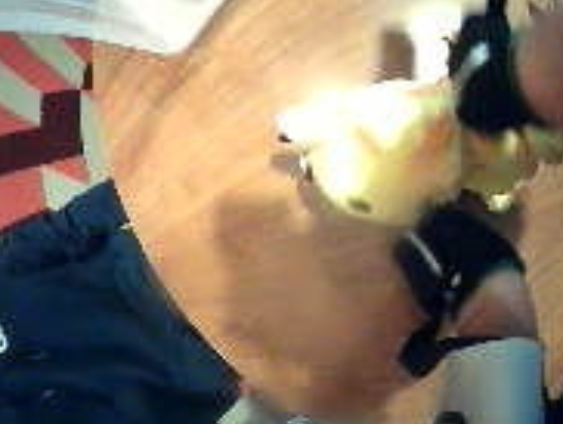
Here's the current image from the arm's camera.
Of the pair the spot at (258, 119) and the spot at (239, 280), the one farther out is the spot at (239, 280).
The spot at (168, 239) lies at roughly 184 mm from the camera.
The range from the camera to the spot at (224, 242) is 165 mm.
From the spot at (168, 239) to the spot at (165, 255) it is 17 mm.
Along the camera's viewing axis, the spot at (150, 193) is 178 mm out.
